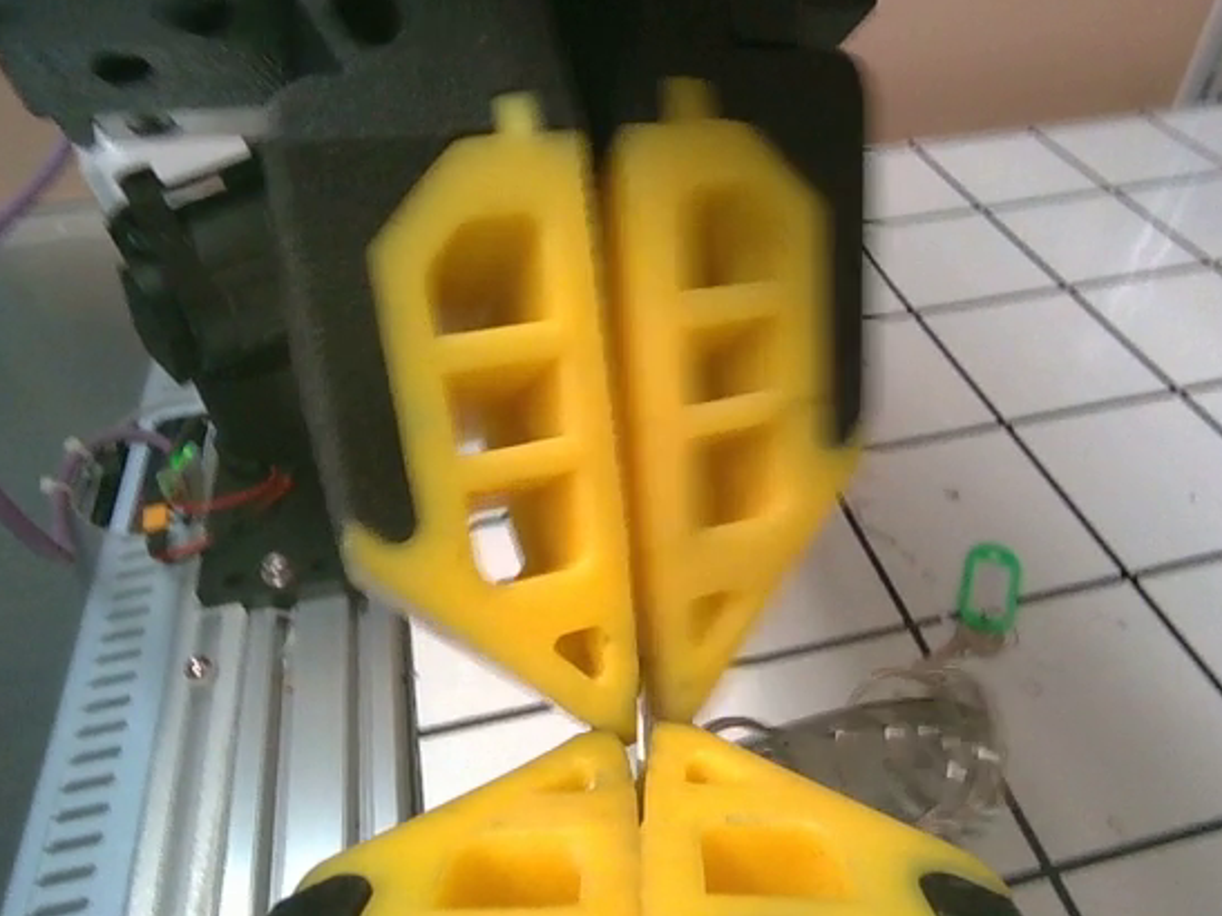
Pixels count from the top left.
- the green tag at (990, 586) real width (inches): 1.0
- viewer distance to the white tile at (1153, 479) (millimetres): 411
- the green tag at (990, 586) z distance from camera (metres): 0.367
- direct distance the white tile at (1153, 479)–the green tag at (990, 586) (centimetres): 11.3
